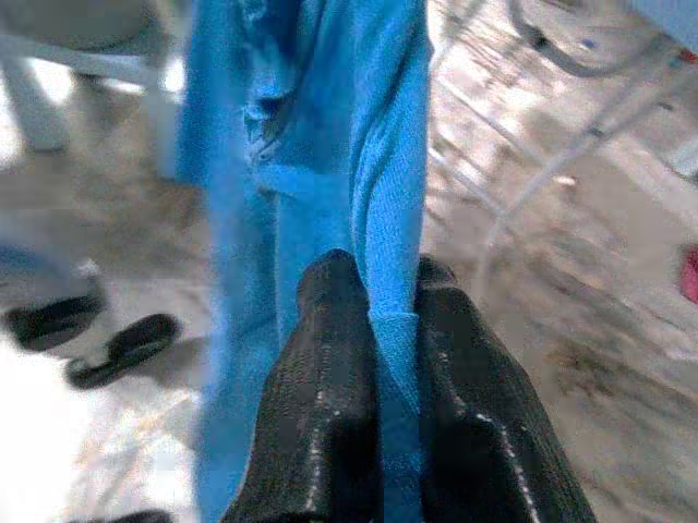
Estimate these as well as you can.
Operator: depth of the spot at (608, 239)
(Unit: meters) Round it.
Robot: 1.10 meters
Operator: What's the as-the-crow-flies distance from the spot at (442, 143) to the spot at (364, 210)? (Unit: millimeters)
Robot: 1076 millimeters
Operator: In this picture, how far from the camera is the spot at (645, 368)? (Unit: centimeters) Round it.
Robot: 96 centimeters
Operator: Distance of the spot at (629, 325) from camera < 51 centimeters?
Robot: nope
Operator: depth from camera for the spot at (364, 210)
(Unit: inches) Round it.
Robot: 3 inches
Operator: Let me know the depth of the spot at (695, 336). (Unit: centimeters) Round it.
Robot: 103 centimeters
